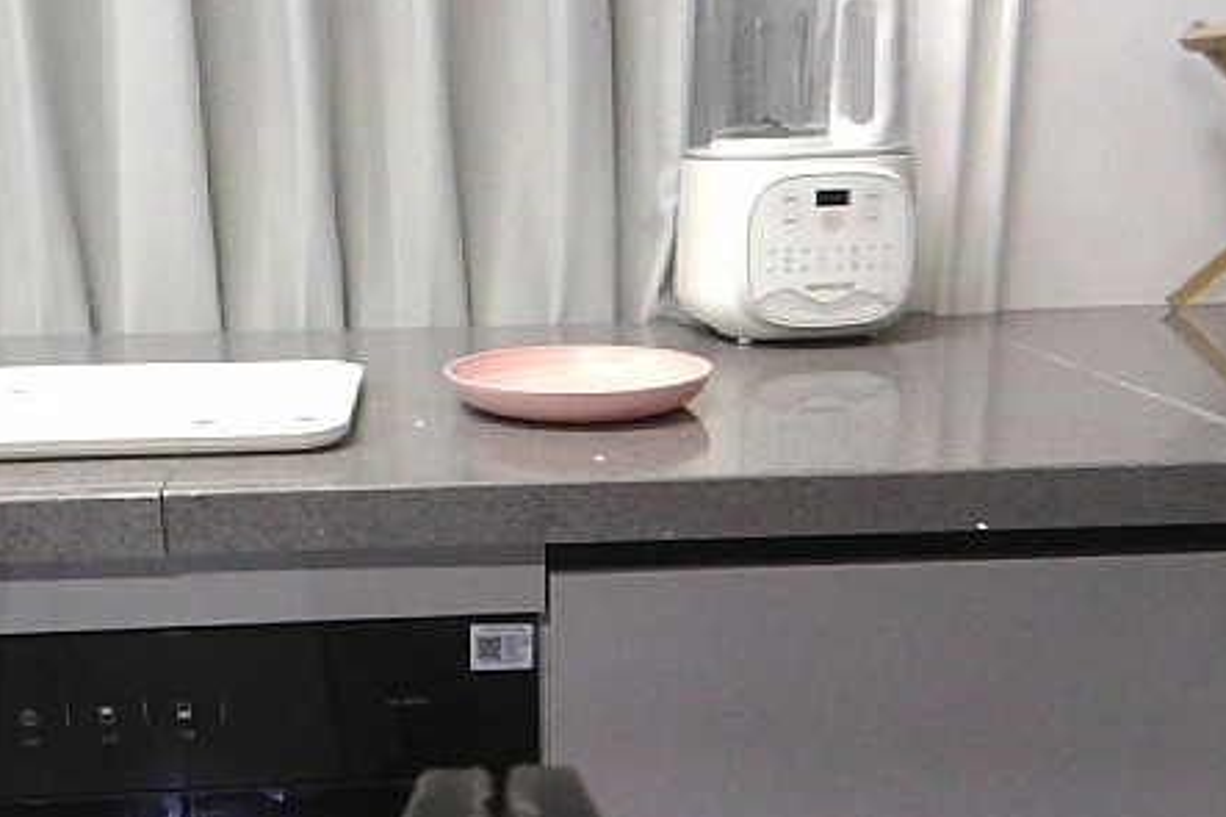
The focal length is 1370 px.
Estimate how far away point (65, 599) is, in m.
0.822
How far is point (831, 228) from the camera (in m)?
1.193
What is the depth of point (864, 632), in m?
0.853
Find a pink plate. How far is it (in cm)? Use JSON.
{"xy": [585, 369], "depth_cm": 108.1}
